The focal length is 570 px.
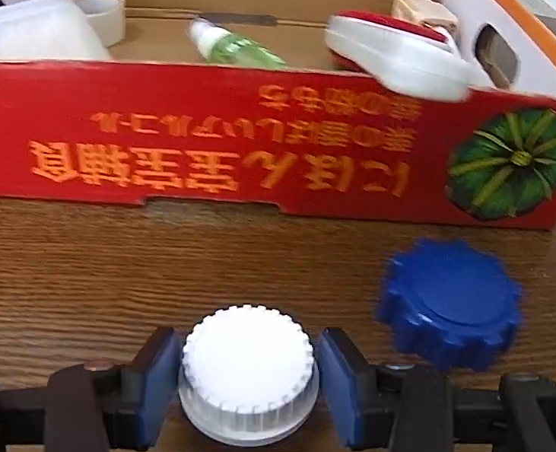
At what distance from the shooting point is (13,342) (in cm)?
17.7

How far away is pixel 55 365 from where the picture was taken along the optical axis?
172 mm

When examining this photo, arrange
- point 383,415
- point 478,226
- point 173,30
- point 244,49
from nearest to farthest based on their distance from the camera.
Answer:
point 383,415 → point 478,226 → point 244,49 → point 173,30

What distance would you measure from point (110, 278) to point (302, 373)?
0.10m

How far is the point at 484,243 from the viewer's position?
0.774ft

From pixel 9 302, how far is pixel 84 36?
133 mm

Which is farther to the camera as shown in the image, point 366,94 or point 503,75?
point 503,75

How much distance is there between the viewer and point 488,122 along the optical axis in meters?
0.20

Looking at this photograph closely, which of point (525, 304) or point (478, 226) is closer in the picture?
point (525, 304)

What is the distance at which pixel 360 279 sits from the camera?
0.706 ft

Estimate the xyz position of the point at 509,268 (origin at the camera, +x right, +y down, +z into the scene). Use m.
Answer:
(0.097, 0.018, 0.226)

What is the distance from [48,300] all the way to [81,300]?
12 millimetres

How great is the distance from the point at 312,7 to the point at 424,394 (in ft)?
1.15

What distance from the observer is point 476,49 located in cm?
32.9

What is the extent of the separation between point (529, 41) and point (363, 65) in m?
0.13

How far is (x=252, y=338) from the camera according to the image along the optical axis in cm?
14.7

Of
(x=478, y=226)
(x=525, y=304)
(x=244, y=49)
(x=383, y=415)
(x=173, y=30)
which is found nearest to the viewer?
(x=383, y=415)

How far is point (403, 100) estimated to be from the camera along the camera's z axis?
0.20 m

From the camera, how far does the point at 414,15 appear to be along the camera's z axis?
335 mm

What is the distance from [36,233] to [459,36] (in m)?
0.29

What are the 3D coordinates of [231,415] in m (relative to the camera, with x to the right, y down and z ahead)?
(-0.011, 0.045, 0.131)

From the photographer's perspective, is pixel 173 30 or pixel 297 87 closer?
pixel 297 87

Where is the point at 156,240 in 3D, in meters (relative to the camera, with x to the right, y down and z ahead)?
(-0.048, 0.006, 0.221)
